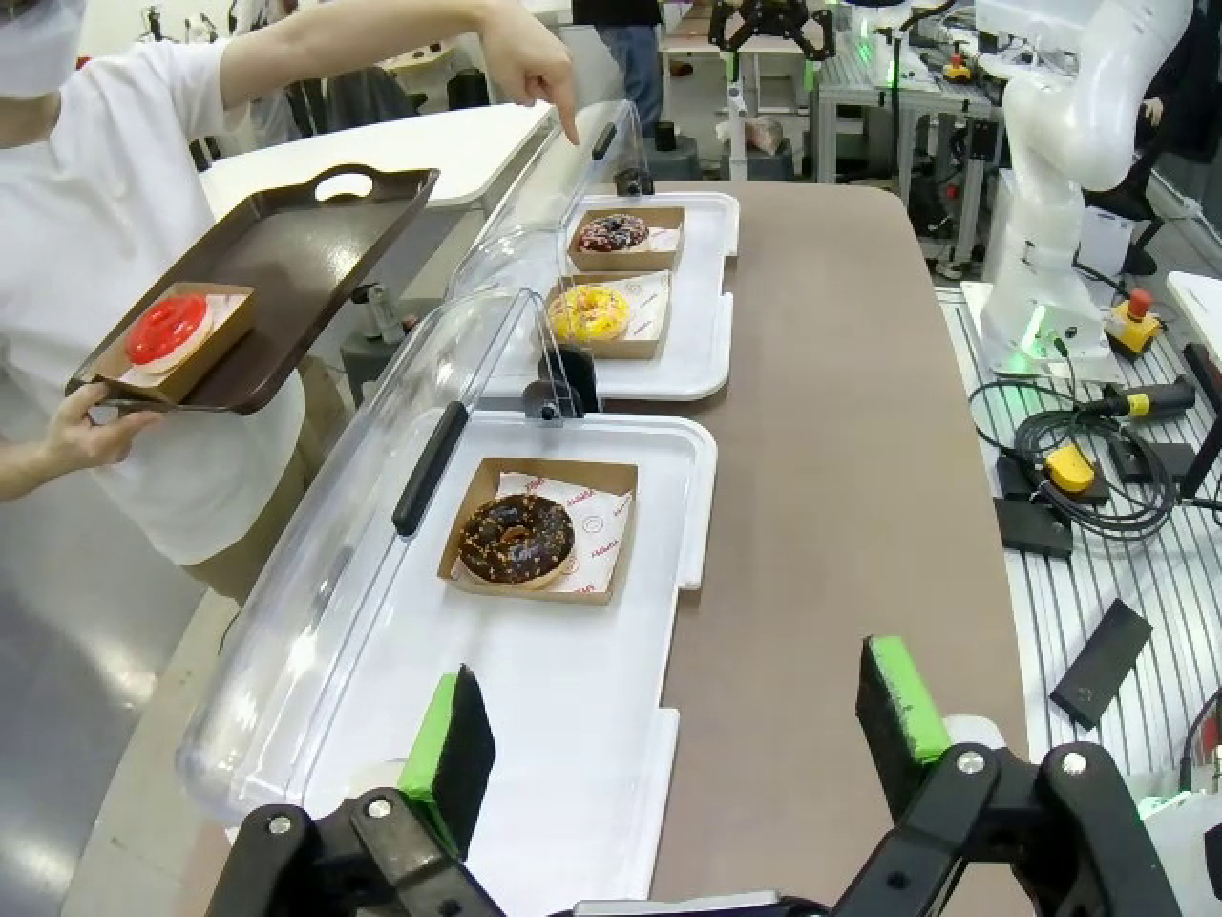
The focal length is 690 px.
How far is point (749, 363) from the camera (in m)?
0.71
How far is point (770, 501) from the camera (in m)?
0.58
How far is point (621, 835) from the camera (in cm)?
39.4
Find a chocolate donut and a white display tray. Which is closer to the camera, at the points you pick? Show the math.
Chocolate donut: at (520, 535), depth ≈ 55.0 cm
White display tray: at (569, 677), depth ≈ 47.9 cm
Compare the depths: 47.9 < 55.0
Answer: white display tray
